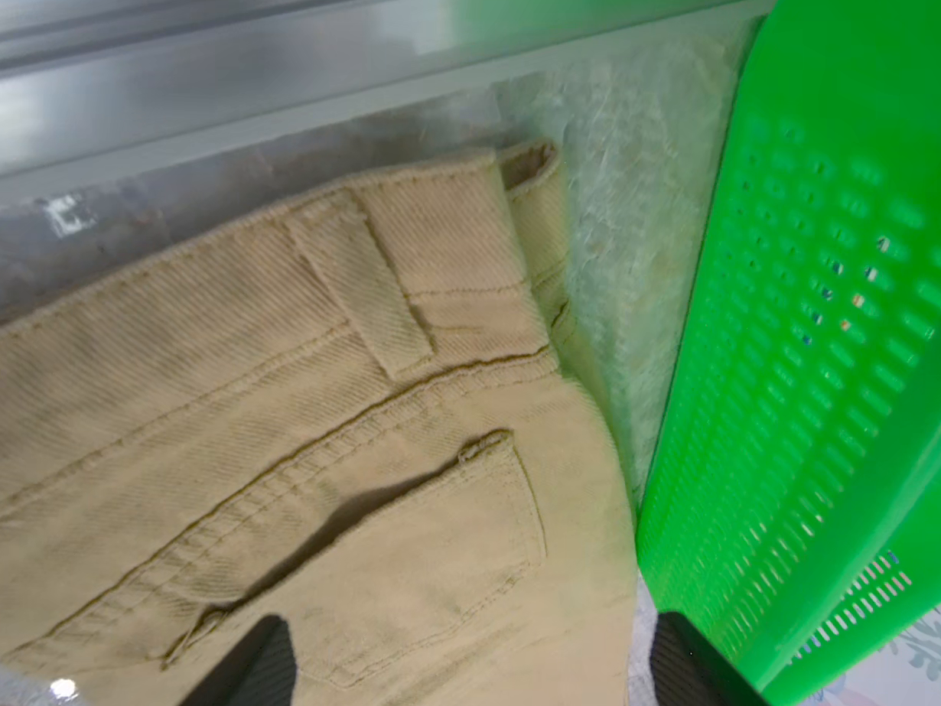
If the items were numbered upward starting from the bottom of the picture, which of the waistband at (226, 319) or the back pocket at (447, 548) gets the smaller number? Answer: the back pocket
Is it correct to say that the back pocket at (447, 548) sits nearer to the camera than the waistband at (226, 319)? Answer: no
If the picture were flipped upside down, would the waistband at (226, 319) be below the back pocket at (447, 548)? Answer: yes
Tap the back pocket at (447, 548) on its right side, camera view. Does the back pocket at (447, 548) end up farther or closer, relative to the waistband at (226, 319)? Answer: closer
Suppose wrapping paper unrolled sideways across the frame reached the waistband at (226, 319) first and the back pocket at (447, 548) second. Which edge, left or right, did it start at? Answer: left
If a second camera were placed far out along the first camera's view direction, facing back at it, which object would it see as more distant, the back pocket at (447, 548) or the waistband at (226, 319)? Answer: the waistband
